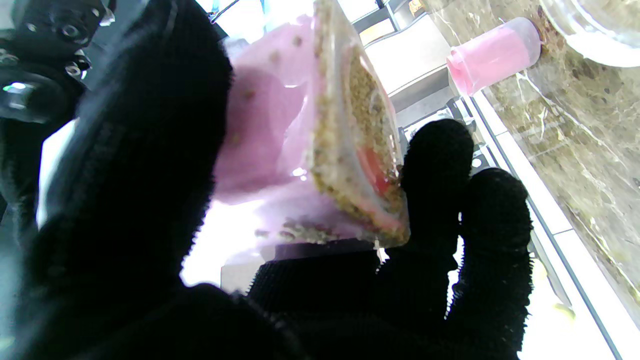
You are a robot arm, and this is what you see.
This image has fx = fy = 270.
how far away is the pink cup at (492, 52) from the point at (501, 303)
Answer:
approx 0.321 m
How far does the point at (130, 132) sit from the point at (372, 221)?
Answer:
0.060 m or so.
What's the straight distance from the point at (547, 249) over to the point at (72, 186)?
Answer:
The distance is about 0.649 m.
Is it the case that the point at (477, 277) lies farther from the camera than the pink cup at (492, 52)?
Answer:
No
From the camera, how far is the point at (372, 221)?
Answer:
Estimated at 0.077 m.
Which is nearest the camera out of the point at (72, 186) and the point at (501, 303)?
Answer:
The point at (72, 186) is closer.
